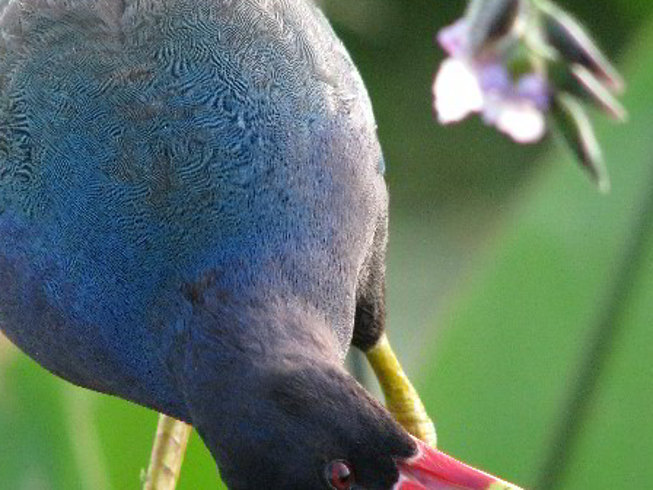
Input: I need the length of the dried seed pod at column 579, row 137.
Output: Probably 0.7in.
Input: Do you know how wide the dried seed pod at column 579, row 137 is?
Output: Just about 0.2in.
